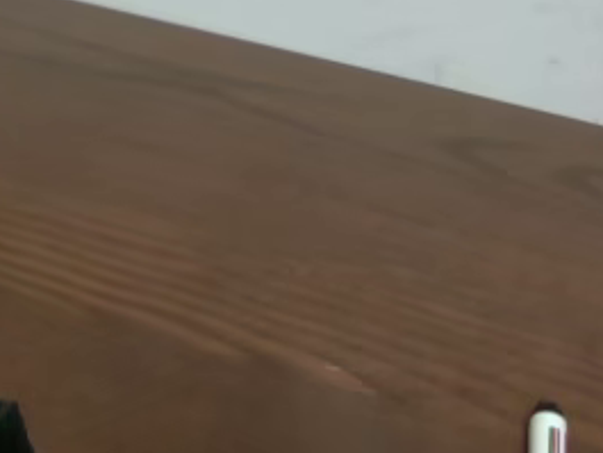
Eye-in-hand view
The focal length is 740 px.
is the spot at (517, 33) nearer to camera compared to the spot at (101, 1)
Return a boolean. True
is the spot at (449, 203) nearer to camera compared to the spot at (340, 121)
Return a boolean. True
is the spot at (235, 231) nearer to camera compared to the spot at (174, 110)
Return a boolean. True
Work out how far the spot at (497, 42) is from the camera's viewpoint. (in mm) 575 mm.
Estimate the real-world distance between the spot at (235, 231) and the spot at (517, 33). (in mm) 300 mm.
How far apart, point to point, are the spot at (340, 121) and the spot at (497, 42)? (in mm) 153 mm.
